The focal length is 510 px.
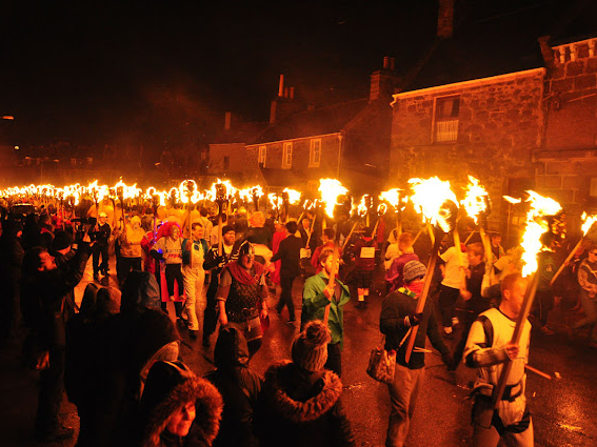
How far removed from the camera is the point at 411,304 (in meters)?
4.90

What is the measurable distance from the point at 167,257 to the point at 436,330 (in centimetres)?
533

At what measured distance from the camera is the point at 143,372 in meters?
3.31

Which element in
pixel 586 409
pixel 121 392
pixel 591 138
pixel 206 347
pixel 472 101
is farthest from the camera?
pixel 472 101

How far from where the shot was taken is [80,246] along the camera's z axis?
5275 millimetres

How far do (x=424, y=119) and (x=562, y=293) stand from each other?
33.4 feet

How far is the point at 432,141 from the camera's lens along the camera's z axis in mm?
20397

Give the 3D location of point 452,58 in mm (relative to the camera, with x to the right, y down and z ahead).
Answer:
(6430, -6918, 21305)

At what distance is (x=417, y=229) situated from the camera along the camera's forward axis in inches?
821

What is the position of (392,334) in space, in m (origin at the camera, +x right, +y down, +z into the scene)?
(0.87, 1.04, 4.74)

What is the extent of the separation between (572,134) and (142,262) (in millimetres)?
13198

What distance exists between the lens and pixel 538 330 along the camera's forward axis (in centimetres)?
997

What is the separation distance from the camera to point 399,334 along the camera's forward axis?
15.5ft

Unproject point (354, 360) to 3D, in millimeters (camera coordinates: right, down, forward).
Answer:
(833, 2046, 7606)

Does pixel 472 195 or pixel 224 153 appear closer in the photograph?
pixel 472 195

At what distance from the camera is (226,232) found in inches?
341

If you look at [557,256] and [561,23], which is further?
[561,23]

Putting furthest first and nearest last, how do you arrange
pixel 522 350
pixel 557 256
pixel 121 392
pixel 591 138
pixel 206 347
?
pixel 591 138, pixel 557 256, pixel 206 347, pixel 522 350, pixel 121 392

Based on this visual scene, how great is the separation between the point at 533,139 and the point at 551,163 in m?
1.20

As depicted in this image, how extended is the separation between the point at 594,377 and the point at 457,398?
102 inches

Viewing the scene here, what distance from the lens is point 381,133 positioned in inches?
1303

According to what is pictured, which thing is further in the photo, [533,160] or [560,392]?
[533,160]

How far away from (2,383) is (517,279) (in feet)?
19.5
